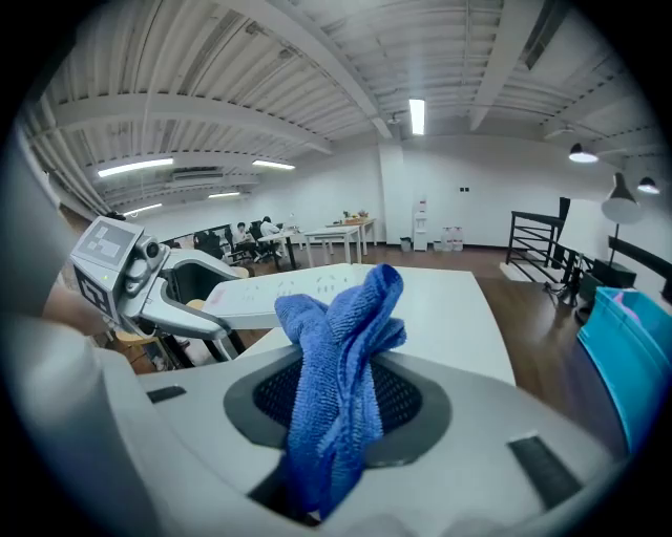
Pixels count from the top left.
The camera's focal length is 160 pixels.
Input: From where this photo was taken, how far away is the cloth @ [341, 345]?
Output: around 8.4 centimeters
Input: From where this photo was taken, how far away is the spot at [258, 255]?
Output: around 407.0 centimeters
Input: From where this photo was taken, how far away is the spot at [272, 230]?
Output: around 356.6 centimeters
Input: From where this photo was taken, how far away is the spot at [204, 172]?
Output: around 301.1 centimeters
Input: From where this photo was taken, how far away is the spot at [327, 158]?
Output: around 371.4 centimeters
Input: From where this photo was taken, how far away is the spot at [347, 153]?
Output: around 346.1 centimeters
